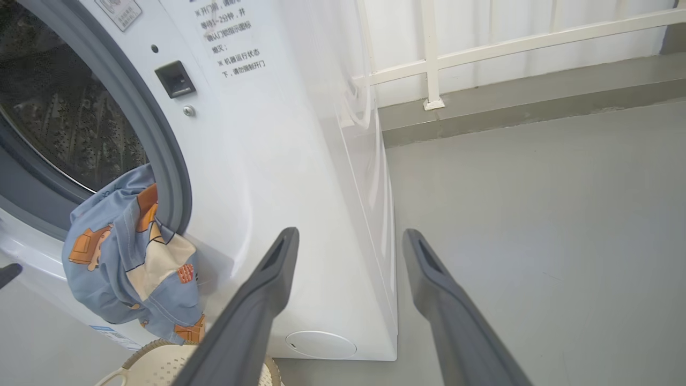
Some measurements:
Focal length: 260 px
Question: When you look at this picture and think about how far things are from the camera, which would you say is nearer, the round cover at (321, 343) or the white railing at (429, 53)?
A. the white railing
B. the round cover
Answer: B.

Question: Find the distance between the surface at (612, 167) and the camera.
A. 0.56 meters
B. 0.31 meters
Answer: A.

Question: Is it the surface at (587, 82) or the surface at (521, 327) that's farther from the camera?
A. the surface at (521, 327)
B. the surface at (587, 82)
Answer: B.

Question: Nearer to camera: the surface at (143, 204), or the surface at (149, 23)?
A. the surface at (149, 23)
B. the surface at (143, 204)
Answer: A.

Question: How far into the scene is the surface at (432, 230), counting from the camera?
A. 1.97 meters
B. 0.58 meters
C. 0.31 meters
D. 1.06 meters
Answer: B.

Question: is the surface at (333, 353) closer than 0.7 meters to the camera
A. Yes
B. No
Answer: A.

